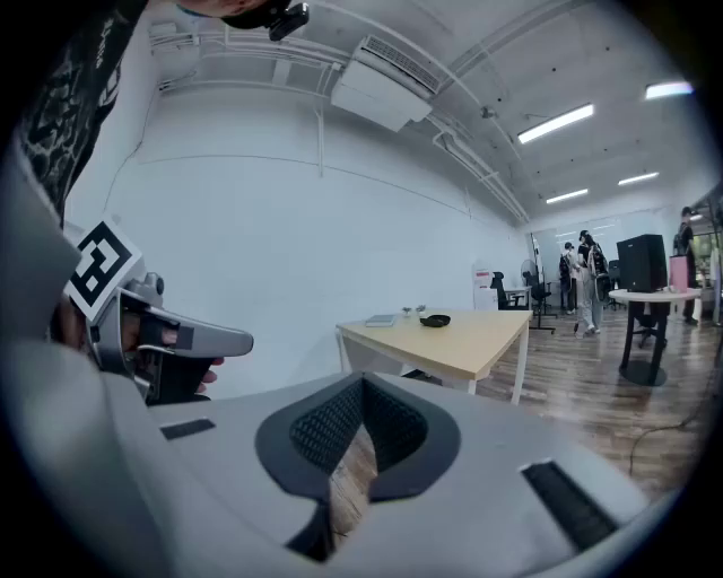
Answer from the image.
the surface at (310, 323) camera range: 1.22 m
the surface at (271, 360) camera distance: 1.06 m
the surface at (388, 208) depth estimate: 1.69 m
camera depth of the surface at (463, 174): 2.82 m
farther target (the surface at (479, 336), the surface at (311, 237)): The surface at (311, 237)
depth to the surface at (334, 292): 1.33 m
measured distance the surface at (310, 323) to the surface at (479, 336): 1.07 m
